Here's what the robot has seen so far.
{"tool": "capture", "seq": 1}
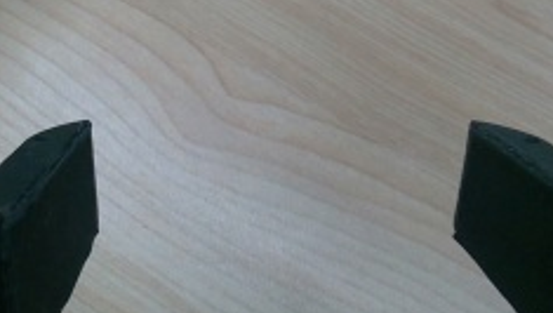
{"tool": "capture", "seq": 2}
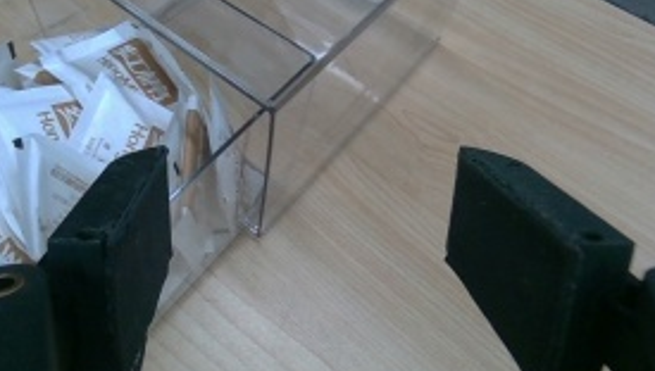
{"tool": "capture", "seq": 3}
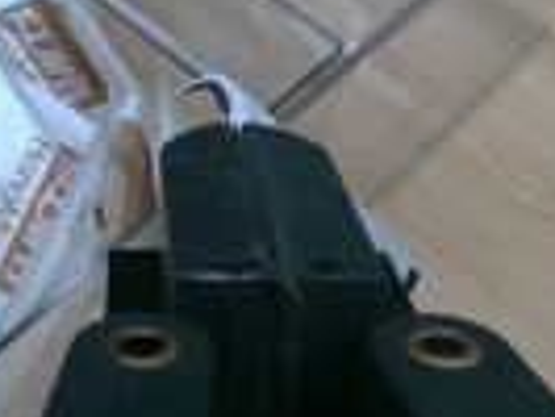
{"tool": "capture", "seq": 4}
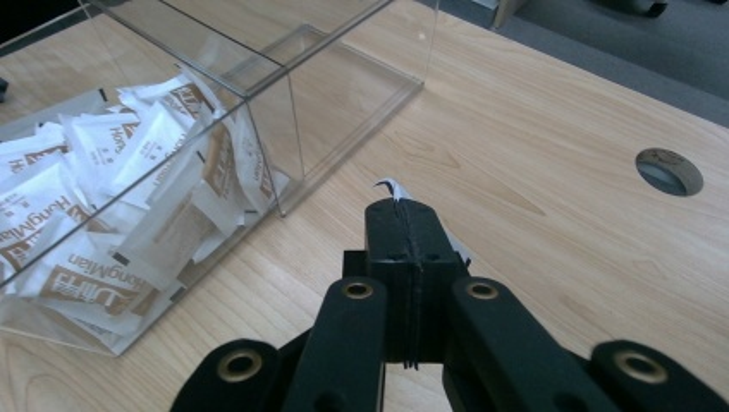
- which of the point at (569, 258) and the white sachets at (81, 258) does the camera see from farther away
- Looks like the point at (569, 258).
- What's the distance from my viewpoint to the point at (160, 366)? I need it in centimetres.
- Close to 21 centimeters.
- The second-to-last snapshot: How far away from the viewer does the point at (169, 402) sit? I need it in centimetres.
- I'd say 7 centimeters.
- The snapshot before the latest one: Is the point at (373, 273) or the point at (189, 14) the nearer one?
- The point at (373, 273), I think.
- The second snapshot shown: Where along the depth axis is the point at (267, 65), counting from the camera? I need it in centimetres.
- Its depth is about 19 centimeters.
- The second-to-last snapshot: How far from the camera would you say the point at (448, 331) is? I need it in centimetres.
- Somewhere near 8 centimeters.
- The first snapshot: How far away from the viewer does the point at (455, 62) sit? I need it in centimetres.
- Its depth is about 22 centimeters.
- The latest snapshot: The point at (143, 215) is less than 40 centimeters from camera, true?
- Yes
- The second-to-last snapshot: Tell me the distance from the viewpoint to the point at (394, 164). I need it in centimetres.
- That's 31 centimeters.
